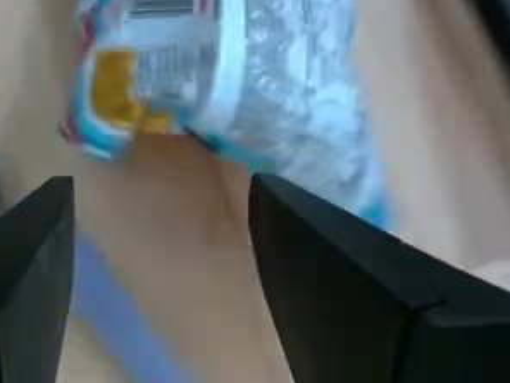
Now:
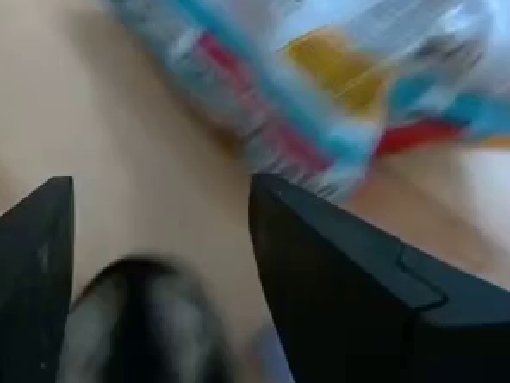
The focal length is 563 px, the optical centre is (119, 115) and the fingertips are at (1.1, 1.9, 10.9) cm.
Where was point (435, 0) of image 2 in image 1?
[193, 65]
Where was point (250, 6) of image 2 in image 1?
[118, 2]
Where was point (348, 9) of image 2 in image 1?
[153, 41]
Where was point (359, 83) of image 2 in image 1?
[119, 101]
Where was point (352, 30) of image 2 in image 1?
[142, 58]
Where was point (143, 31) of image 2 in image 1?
out of view
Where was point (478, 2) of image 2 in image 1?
[212, 78]
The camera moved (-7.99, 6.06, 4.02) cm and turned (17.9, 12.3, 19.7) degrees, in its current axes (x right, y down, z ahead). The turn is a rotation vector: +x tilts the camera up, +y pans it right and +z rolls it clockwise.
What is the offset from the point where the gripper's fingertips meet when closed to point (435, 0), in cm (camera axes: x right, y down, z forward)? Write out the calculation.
Same point in image 1: (193, 65)
Lens distortion: small
Corrected for the turn = (193, 65) rotated by (-17.9, -12.3, -19.7) degrees = (82, 239)
Parallax in x = 82 − 435 = -353 px
Pixels from centre = 82 − 119 = -37 px
Depth = (focal length × move right − pixels from centre × move ahead) / parallax = (563 × (-7.99) − (-37) × 4.02) / (-353) = (-4498.37 − (-148.74)) / (-353) = -4349.63 / (-353) = 12.3 cm
Right of the camera = (x − centre x) × depth / focal length = (435 − 119) × 12.3 / 563 = 6.9 cm
Down from the camera = (y − centre y) × depth / focal length = (0 − 115) × 12.3 / 563 = -2.5 cm
Offset = (right, down, depth) − fingertips = (6.9, -2.5, 12.3) − (1.1, 1.9, 10.9) = (5.8, -4.4, 1.4) cm
If I closed now, would that point be between the fingertips? no
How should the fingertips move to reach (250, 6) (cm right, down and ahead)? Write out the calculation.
Same point in image 1: (118, 2)
Lens distortion: small
Corrected for the turn = (118, 2) rotated by (-17.9, -12.3, -19.7) degrees = (-11, 204)
Parallax in x = -11 − 250 = -261 px
Pixels from centre = -11 − 119 = -130 px
Depth = (focal length × move right − pixels from centre × move ahead) / parallax = (563 × (-7.99) − (-130) × 4.02) / (-261) = (-4498.37 − (-522.6)) / (-261) = -3975.77 / (-261) = 15.2 cm
Right of the camera = (x − centre x) × depth / focal length = (250 − 119) × 15.2 / 563 = 3.5 cm
Down from the camera = (y − centre y) × depth / focal length = (6 − 115) × 15.2 / 563 = -2.9 cm
Offset = (right, down, depth) − fingertips = (3.5, -2.9, 15.2) − (1.1, 1.9, 10.9) = (2.4, -4.8, 4.3) cm
If I closed now, would that point be between the fingertips? no
